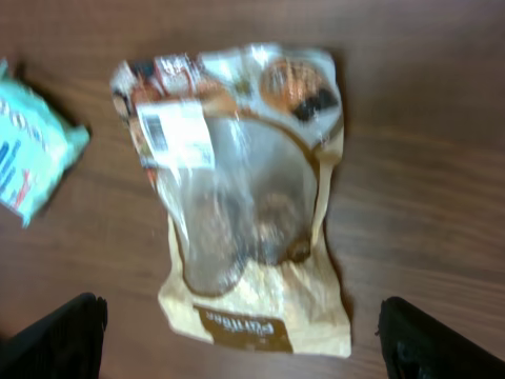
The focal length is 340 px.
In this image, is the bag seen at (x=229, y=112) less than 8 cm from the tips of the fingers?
No
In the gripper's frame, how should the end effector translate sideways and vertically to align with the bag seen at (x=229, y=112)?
You'd move 1.1 cm to the left and 3.3 cm up.
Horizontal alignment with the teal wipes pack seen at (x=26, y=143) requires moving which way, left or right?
Hmm, left.
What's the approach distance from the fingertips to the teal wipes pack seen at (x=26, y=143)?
Looks like 17.4 cm.
